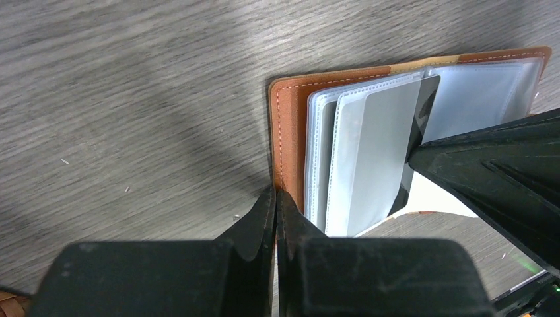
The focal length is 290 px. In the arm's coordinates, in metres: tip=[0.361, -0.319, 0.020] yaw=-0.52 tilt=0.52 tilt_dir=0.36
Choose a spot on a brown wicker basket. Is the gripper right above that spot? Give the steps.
Brown wicker basket: at (14, 304)
Where the gripper would land: (272, 192)
Offset right in the image ~ -0.123 m
Offset up in the image ~ -0.031 m
Image right, in the arm's axes = (cos(yaw), sin(yaw)) = (cos(-0.52), sin(-0.52)) = (0.868, -0.497)
Image up, in the arm's axes = (-sin(yaw), cos(yaw)) = (0.497, 0.868)
Move = offset right * image right + offset up * image up = -0.123 * (0.868, -0.497) + (-0.031) * (0.497, 0.868) = (-0.122, 0.034) m
Goal = tip + move = (0.361, -0.319) + (-0.122, 0.034) = (0.239, -0.285) m
Distance to move = sqrt((-0.122)**2 + 0.034**2) = 0.127 m
Lined up (within 0.02 m)? 0.127 >= 0.02, so no
